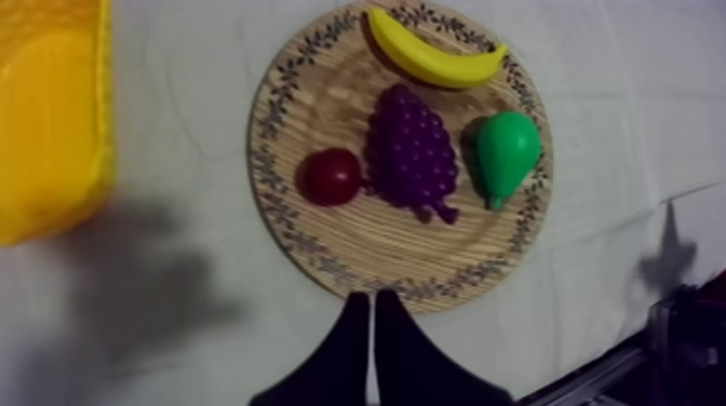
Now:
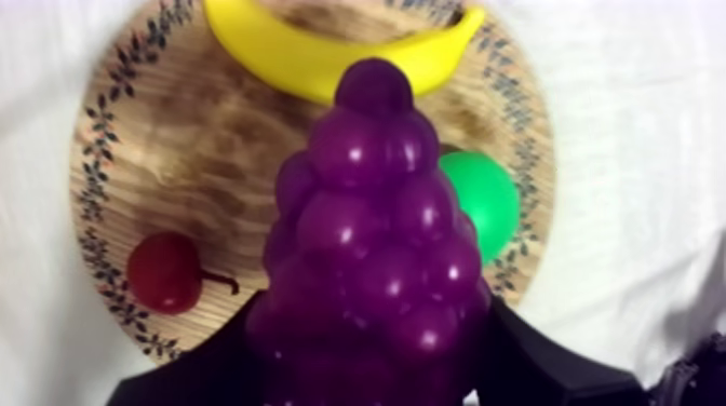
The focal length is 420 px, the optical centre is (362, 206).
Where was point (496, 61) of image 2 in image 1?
[513, 73]
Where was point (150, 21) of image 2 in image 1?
[328, 25]
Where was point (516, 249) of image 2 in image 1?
[536, 183]
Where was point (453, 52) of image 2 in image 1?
[495, 61]
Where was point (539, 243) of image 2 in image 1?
[548, 180]
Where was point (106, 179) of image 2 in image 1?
[285, 112]
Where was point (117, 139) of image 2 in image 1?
[298, 88]
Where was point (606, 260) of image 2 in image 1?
[590, 206]
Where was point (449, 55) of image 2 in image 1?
[494, 62]
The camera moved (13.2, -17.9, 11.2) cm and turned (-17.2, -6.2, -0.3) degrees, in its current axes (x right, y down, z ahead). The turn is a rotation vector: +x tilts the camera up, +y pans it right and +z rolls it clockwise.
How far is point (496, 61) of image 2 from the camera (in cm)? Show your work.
Same point in image 1: (513, 73)
Lens distortion: too large to triangulate
Depth by eye ≈ 24.1 cm
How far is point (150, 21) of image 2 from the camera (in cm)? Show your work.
Same point in image 1: (328, 25)
Lens distortion: too large to triangulate
Depth by eye ≈ 20.7 cm
